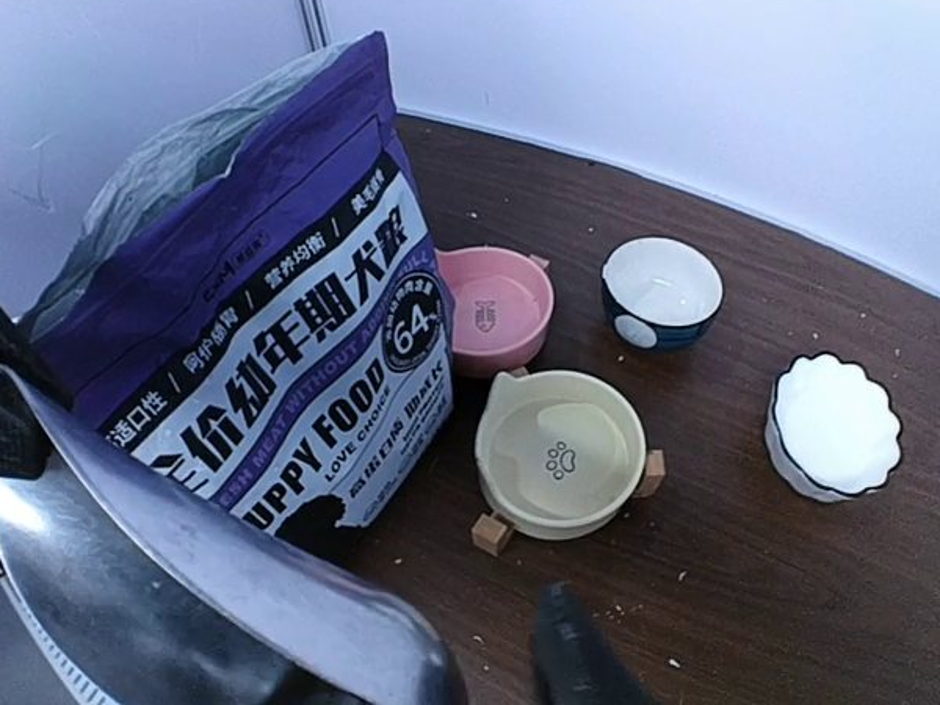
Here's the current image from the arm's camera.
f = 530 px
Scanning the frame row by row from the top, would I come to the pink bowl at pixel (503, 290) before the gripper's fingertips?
Yes.

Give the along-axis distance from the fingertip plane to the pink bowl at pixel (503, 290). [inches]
Approx. 16 inches.

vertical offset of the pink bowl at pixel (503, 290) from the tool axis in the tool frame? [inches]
The gripper should go 3 inches down.

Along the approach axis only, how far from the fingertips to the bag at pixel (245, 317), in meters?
I'd say 0.14 meters.

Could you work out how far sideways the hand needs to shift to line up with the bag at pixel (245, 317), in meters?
About 0.09 meters to the left, I think.

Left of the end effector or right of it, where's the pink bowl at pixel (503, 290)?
Pretty sure it's right.

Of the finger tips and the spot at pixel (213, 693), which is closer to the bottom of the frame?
The spot at pixel (213, 693) is nearer the bottom of the frame than the finger tips.

